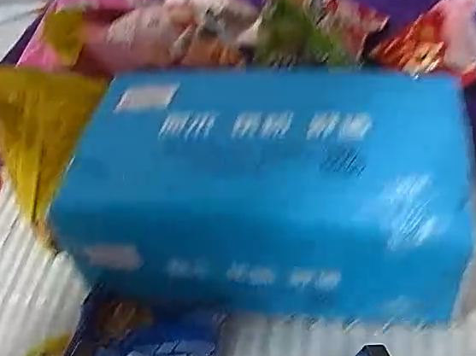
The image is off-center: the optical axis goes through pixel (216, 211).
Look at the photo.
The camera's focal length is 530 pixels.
With the camera at the origin and axes x right, y down, z forward, what are the coordinates of the small blue packet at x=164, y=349 in centimetres?
(-2.4, 4.8, 19.0)
Find the blue tissue pack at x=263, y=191 in the camera frame (x right, y down, z forward) and report its coordinates in centimetres.
(1.1, -0.9, 17.4)
